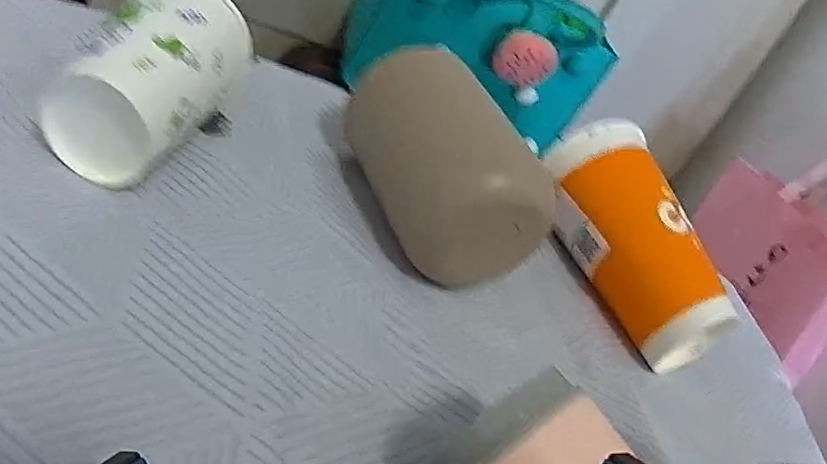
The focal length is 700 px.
Q: After rotating the image a quarter turn to the left, would the tan tumbler at <464, 194> sit above or below the orange Coco cup at <619, 216>?
A. below B. above
A: A. below
Q: A hand reaching in from which edge of the photo is less likely to knock the pink bag at <795, 271>, left or right?
A. right B. left
A: B. left
Q: If the tan tumbler at <464, 194> started tipping sideways toward the orange Coco cup at <619, 216>, which side of the tan tumbler at <464, 194>, left or right as the camera sees it, would need a brace?
A. right B. left
A: A. right
